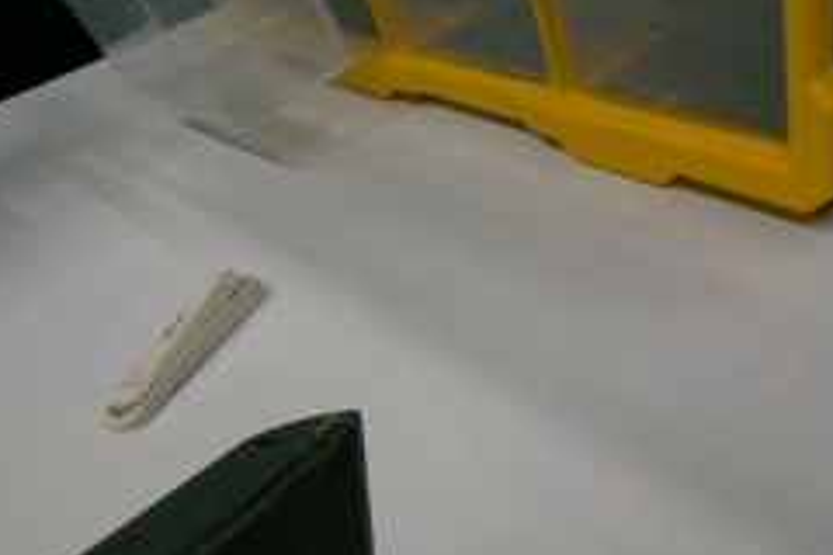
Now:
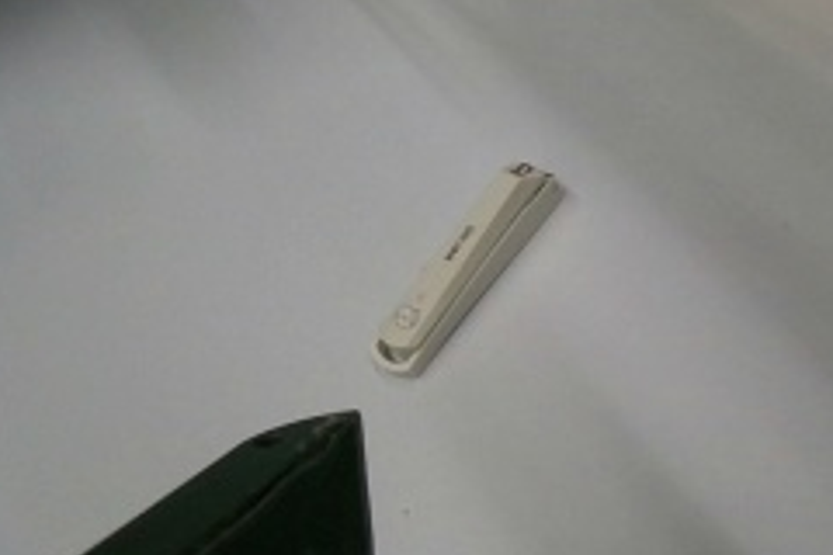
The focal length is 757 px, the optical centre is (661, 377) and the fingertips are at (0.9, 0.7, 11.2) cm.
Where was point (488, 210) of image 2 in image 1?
[196, 302]
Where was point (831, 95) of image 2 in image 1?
[465, 197]
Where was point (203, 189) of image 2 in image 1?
out of view
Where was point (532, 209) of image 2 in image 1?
[236, 302]
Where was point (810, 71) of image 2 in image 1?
[451, 186]
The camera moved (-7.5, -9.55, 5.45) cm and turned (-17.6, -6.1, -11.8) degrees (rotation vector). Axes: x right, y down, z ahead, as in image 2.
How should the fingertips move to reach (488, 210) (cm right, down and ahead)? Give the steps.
Match in image 1: (196, 302)
Lens distortion: small
Corrected for the turn = (196, 302) rotated by (17.6, 6.1, 11.8) degrees = (311, -28)
Parallax in y = -28 − 210 = -238 px
Pixels from centre = -28 − 377 = -405 px
Depth = (focal length × move down − pixels from centre × move ahead) ÷ parallax = (757 × (-9.55) − (-405) × 5.45) ÷ (-238) = (-7229.35 − (-2207.25)) ÷ (-238) = -5022.1 ÷ (-238) = 21.1 cm
Right of the camera = (x − centre x) × depth ÷ focal length = (488 − 661) × 21.1 ÷ 757 = -4.8 cm
Down from the camera = (y − centre y) × depth ÷ focal length = (210 − 377) × 21.1 ÷ 757 = -4.7 cm
From the fingertips = (right, down, depth) − fingertips = (-4.8, -4.7, 21.1) − (0.9, 0.7, 11.2) = (-5.7, -5.4, 9.9) cm
Between the fingers? no
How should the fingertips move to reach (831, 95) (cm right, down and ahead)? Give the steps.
Match in image 1: (465, 197)
Lens distortion: small
Corrected for the turn = (465, 197) rotated by (17.6, 6.1, 11.8) degrees = (599, -104)
Parallax in x = 599 − 831 = -232 px
Pixels from centre = 599 − 661 = -62 px
Depth = (focal length × move right − pixels from centre × move ahead) ÷ parallax = (757 × (-7.5) − (-62) × 5.45) ÷ (-232) = (-5677.5 − (-337.9)) ÷ (-232) = -5339.6 ÷ (-232) = 23.0 cm
Right of the camera = (x − centre x) × depth ÷ focal length = (831 − 661) × 23.0 ÷ 757 = 5.2 cm
Down from the camera = (y − centre y) × depth ÷ focal length = (95 − 377) × 23.0 ÷ 757 = -8.6 cm
From the fingertips = (right, down, depth) − fingertips = (5.2, -8.6, 23.0) − (0.9, 0.7, 11.2) = (4.3, -9.3, 11.8) cm
Between the fingers? no
